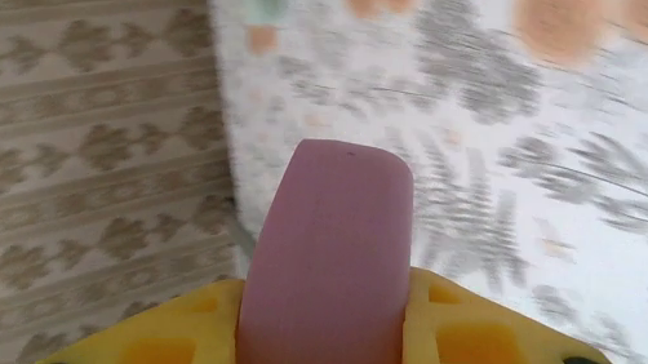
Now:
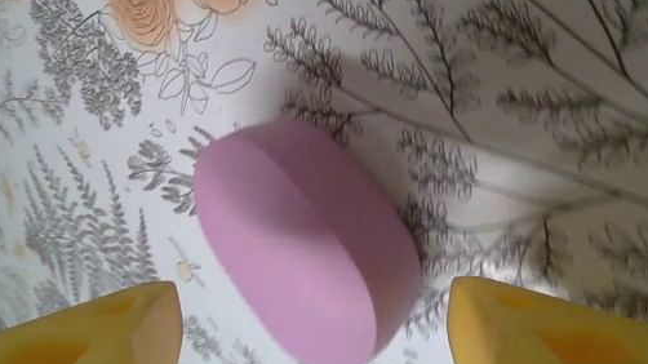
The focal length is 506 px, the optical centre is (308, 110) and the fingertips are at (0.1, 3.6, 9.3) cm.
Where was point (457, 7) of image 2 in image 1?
out of view
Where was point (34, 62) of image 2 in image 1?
[409, 62]
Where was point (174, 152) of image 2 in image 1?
[563, 150]
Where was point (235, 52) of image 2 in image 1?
out of view
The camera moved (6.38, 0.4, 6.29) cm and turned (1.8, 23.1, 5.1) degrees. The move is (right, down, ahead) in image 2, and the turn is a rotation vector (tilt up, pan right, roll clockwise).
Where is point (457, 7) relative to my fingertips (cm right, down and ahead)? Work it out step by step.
Match in image 1: out of view, so can't triangulate
Depth by eye: about 9.6 cm
Right of the camera = (x - centre x) * depth / focal length = (457 - 308) * 9.6 / 506 = 2.8 cm
Down from the camera = (y - centre y) * depth / focal length = (7 - 110) * 9.6 / 506 = -2.0 cm
From the fingertips = (right, down, depth) - fingertips = (2.8, -2.0, 9.6) - (0.1, 3.6, 9.3) = (2.7, -5.6, 0.3) cm
Is that point where the fingertips would close? no
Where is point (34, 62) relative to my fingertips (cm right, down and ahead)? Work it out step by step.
Match in image 1: (409, 62)
Lens distortion: small
With the camera's turn undone = (409, 62) rotated by (-1.8, -23.1, -5.1) degrees = (198, 78)
Disparity in x = 198 - 34 = 164 px
Pixels from centre = 198 - 308 = -110 px
Depth = (focal length * move right - pixels from centre * move ahead) / disparity = (506 * 6.38 - (-110) * 6.29) / 164 = (3228.28 - (-691.9)) / 164 = 3920.18 / 164 = 23.9 cm
Right of the camera: about -13.1 cm
Down from the camera: about -2.3 cm
From the fingertips = (right, down, depth) - fingertips = (-13.1, -2.3, 23.9) - (0.1, 3.6, 9.3) = (-13.2, -5.9, 14.6) cm
Is that point where the fingertips would close? no
